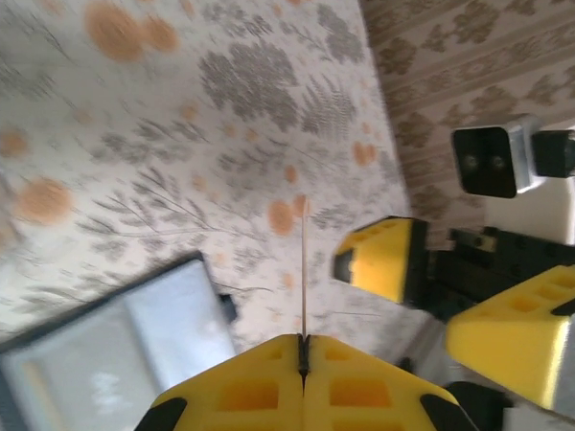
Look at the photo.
Between pixel 239,124 and pixel 207,260, the object deeper in the scene is pixel 239,124.
Pixel 207,260 and pixel 445,123 sit about 21 inches from each other.
The distance between the camera and pixel 526,168 comes out to 7 inches.
Along the camera's viewing axis, pixel 439,66 is 26 inches out.
The estimated depth of pixel 173,152 from the camera is 12 inches.
Pixel 310,104 appears at a camera distance of 19 inches.
Pixel 445,123 appears at a camera distance of 26 inches.
Pixel 526,168 lies at a distance from pixel 173,152 of about 10 inches.
